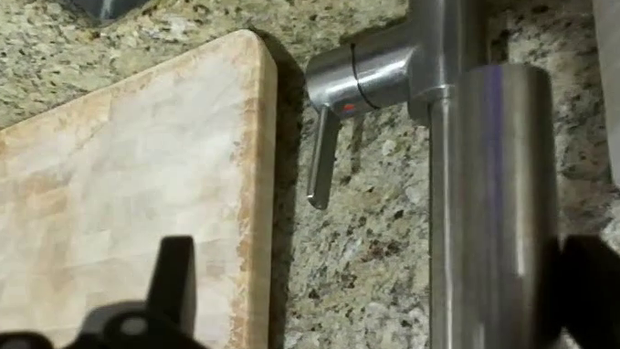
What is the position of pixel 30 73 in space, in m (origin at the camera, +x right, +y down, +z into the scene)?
(-0.252, -0.091, 0.588)

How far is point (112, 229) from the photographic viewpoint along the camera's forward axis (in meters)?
0.523

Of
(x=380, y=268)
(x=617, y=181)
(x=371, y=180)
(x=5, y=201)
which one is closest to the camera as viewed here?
(x=617, y=181)

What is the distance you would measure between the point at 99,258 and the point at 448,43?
0.310 m

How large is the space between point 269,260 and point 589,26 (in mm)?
254

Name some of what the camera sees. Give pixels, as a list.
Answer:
- spout (498, 234)

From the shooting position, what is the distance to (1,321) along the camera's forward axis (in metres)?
0.571

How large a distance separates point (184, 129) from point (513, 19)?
0.248m

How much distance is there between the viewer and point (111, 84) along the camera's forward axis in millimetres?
593

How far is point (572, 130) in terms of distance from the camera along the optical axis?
414 mm

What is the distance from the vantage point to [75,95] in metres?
0.618

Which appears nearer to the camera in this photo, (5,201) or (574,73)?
(574,73)

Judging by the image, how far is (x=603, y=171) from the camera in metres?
0.392

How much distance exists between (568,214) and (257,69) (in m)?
0.231

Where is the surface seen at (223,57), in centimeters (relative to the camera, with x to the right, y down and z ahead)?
(-6.7, -9.0, 51.5)

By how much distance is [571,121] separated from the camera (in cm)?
41.6

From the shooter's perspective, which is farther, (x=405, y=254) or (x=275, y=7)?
(x=275, y=7)

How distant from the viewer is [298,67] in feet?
1.814
